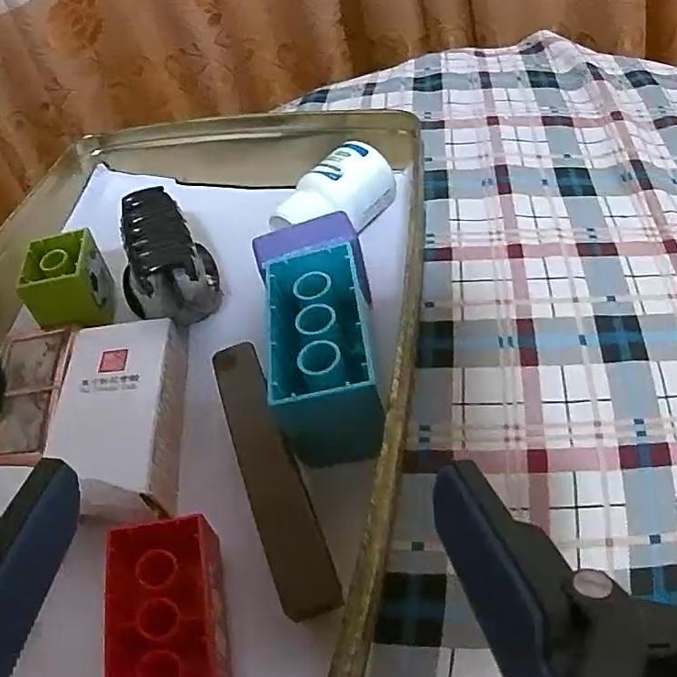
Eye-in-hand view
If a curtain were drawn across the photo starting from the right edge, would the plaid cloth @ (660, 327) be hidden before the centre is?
yes
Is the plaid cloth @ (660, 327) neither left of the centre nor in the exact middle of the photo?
yes
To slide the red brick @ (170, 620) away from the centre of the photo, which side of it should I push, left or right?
right
